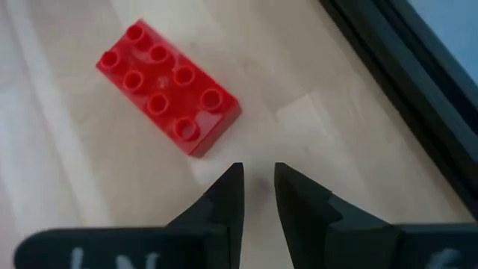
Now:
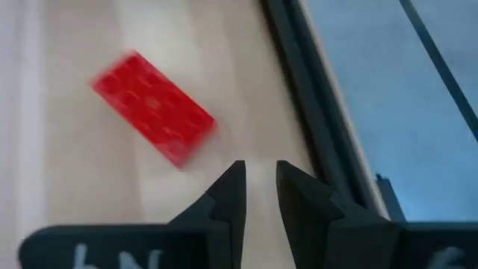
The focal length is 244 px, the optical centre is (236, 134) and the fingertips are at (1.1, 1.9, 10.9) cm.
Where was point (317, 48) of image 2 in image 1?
out of view
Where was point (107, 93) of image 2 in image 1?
[112, 76]
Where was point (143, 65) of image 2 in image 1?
[148, 36]
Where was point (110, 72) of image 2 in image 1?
[111, 49]
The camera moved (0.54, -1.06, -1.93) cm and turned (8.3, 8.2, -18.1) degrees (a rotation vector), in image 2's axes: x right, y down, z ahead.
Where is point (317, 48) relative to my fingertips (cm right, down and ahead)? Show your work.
In image 1: out of view, so can't triangulate
Depth ≈ 15.7 cm
Right of the camera = (x - centre x) * depth / focal length = (317 - 236) * 15.7 / 244 = 5.2 cm
Down from the camera = (y - centre y) * depth / focal length = (48 - 134) * 15.7 / 244 = -5.5 cm
From the fingertips = (right, down, depth) - fingertips = (5.2, -5.5, 15.7) - (1.1, 1.9, 10.9) = (4.1, -7.4, 4.8) cm
Between the fingers? no
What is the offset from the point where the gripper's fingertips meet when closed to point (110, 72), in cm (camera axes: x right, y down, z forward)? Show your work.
In image 1: (111, 49)
Lens distortion: small
Without the rotation = (111, 49) rotated by (-8.3, -8.2, 18.1) degrees = (101, 41)
Disparity in y = 41 - 72 = -31 px
Pixels from centre = 41 - 134 = -93 px
Depth = (focal length * move down - pixels from centre * move ahead) / disparity = (244 * (-1.06) - (-93) * (-1.93)) / (-31) = (-258.64 - 179.49) / (-31) = -438.13 / (-31) = 14.1 cm
Right of the camera = (x - centre x) * depth / focal length = (110 - 236) * 14.1 / 244 = -7.3 cm
Down from the camera = (y - centre y) * depth / focal length = (72 - 134) * 14.1 / 244 = -3.6 cm
From the fingertips = (right, down, depth) - fingertips = (-7.3, -3.6, 14.1) - (1.1, 1.9, 10.9) = (-8.4, -5.5, 3.2) cm
Between the fingers? no
